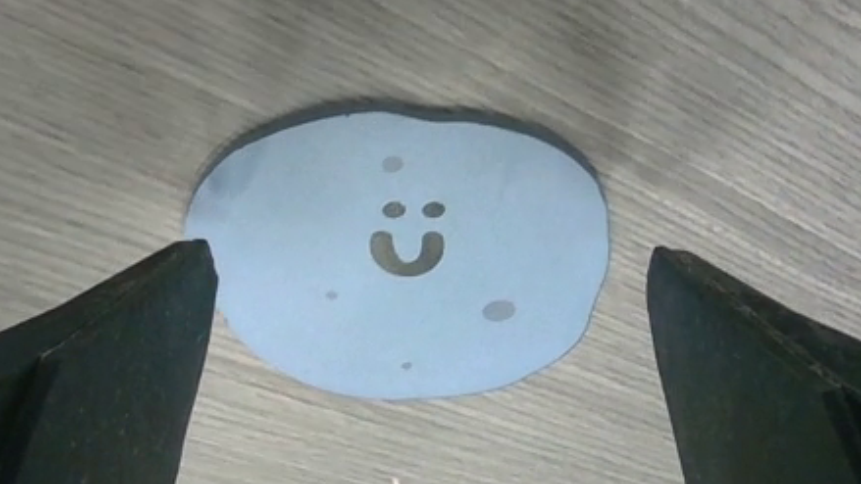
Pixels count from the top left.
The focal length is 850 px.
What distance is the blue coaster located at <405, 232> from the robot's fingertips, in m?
about 0.017 meters

